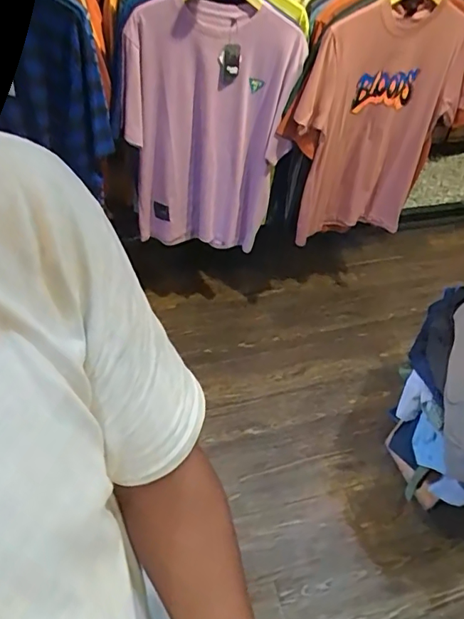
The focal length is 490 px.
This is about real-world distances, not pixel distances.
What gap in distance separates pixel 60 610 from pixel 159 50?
1.339m

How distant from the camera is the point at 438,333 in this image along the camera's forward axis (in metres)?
1.275

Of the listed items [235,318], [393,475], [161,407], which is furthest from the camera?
[235,318]

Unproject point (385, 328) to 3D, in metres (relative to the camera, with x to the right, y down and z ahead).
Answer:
(0.585, 0.071, 1.888)

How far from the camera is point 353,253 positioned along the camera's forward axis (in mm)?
2195

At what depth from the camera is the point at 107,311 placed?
1.008ft

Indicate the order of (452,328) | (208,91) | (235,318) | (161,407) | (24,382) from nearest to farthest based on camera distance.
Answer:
(24,382) < (161,407) < (452,328) < (208,91) < (235,318)

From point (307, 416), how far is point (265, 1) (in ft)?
4.050

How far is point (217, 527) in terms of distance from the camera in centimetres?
41.1

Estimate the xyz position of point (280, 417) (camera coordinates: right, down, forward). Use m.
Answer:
(0.162, 0.365, 1.674)

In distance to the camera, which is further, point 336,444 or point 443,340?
point 336,444

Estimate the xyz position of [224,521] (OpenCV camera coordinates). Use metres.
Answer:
(-0.006, 0.178, 0.416)

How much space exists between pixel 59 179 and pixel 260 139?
50.46 inches

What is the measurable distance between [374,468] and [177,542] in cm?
129.8

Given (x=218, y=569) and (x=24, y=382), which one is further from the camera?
(x=218, y=569)

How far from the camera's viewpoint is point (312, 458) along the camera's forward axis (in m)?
1.574

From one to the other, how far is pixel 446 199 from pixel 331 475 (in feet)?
4.634

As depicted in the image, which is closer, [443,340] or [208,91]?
[443,340]

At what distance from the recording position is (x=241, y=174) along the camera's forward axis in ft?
5.111

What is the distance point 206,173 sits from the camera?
5.080 feet

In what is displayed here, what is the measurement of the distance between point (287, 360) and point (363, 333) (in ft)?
1.072

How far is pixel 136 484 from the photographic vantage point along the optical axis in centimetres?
41.8

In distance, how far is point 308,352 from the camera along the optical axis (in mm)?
1830
